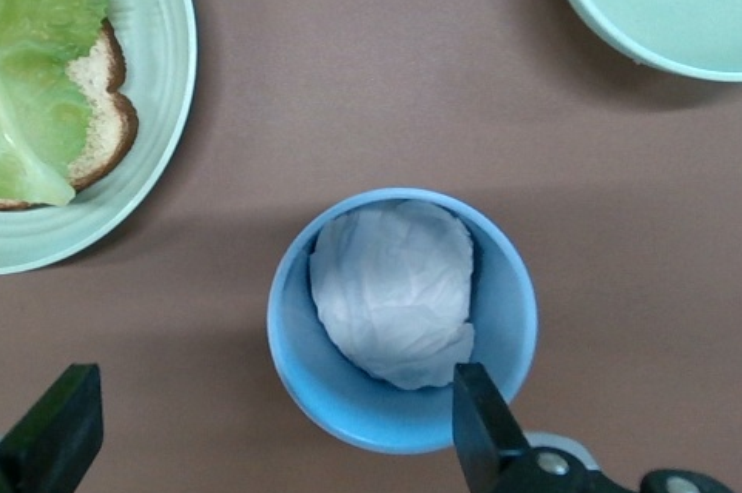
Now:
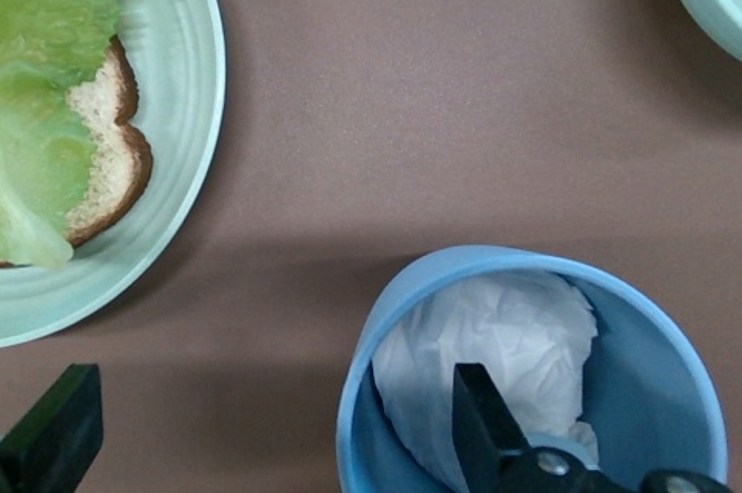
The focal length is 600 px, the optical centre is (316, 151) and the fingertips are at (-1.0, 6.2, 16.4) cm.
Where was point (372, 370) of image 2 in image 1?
[310, 286]
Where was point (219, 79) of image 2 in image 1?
[192, 54]
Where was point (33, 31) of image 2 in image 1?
[37, 14]
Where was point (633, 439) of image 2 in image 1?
[494, 329]
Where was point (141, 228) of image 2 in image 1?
[129, 178]
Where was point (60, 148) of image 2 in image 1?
[62, 112]
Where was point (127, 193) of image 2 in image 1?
[117, 149]
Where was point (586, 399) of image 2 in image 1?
[472, 306]
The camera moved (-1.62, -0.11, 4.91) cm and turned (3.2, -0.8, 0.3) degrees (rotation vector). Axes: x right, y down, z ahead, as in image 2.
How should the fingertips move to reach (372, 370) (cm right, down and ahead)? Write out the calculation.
Match in image 1: (310, 286)
Lens distortion: small
Without the rotation = (310, 286) rotated by (-3.2, 0.8, -0.3) degrees = (319, 322)
Parallax in x = 319 - 372 = -53 px
Pixels from centre = 319 - 316 = 3 px
Depth = (focal length · move right - pixels from centre · move ahead) / parallax = (600 · (-1.62) - 3 · 4.91) / (-53) = (-972 - 14.73) / (-53) = -986.73 / (-53) = 18.6 cm
Right of the camera = (x - centre x) · depth / focal length = (372 - 316) · 18.6 / 600 = 1.7 cm
Down from the camera = (y - centre y) · depth / focal length = (370 - 151) · 18.6 / 600 = 6.8 cm
Offset = (right, down, depth) - fingertips = (1.7, 6.8, 18.6) - (-1.0, 6.2, 16.4) = (2.7, 0.6, 2.2) cm
Between the fingers? no
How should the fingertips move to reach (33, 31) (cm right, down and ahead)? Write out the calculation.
Match in image 1: (37, 14)
Lens distortion: small
Without the rotation = (37, 14) rotated by (-3.2, 0.8, -0.3) degrees = (49, 51)
Parallax in y = 51 - 31 = 20 px
Pixels from centre = 51 - 151 = -100 px
Depth = (focal length · move down - pixels from centre · move ahead) / parallax = (600 · (-0.11) - (-100) · 4.91) / 20 = (-66 - (-491)) / 20 = 425 / 20 = 21.2 cm
Right of the camera = (x - centre x) · depth / focal length = (33 - 316) · 21.2 / 600 = -10.0 cm
Down from the camera = (y - centre y) · depth / focal length = (31 - 151) · 21.2 / 600 = -4.2 cm
Offset = (right, down, depth) - fingertips = (-10.0, -4.2, 21.2) - (-1.0, 6.2, 16.4) = (-9.0, -10.4, 4.8) cm
Between the fingers? no
